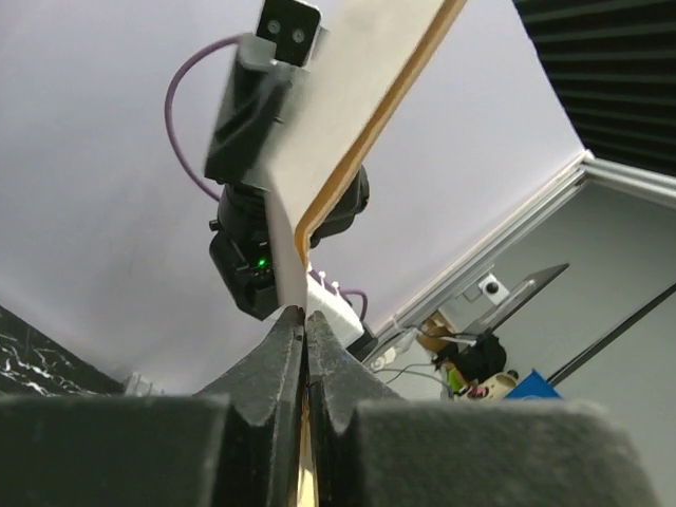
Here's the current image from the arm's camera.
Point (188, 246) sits 31.3 in from the camera.
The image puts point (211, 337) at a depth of 35.1 in.
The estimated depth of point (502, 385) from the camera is 114.2 in.
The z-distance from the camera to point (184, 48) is 26.7 in.
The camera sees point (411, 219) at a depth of 34.1 in.
